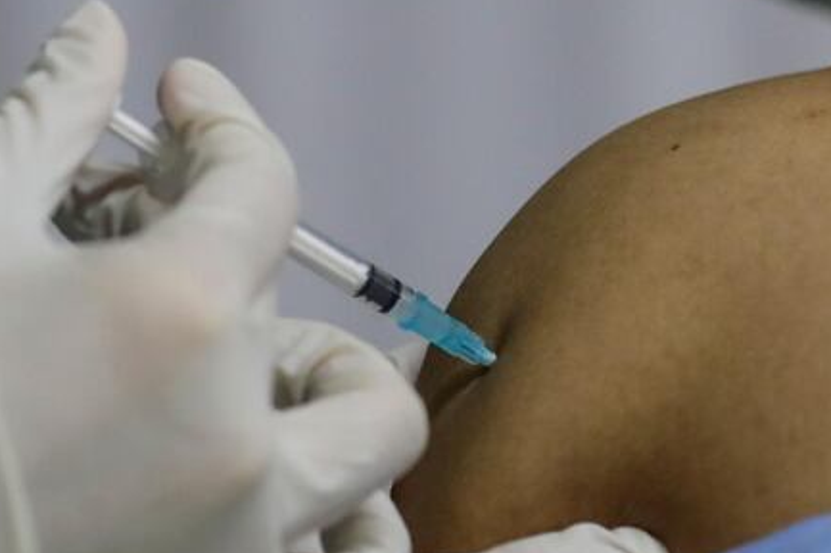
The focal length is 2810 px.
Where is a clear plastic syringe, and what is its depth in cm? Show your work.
Location: (350, 271)
Edge pixels: (112, 121), (492, 363)
Size in the image = √((492 − 112)² + (363 − 121)²) = 451 px
Physical size ≈ 8.7 cm
Distance from the camera = focal length × physical size / size in the image = 2810 × 8.7 / 451 = 54.2 cm
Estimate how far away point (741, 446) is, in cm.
51.1
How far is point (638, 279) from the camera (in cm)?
53.3
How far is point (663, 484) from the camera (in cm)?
52.2
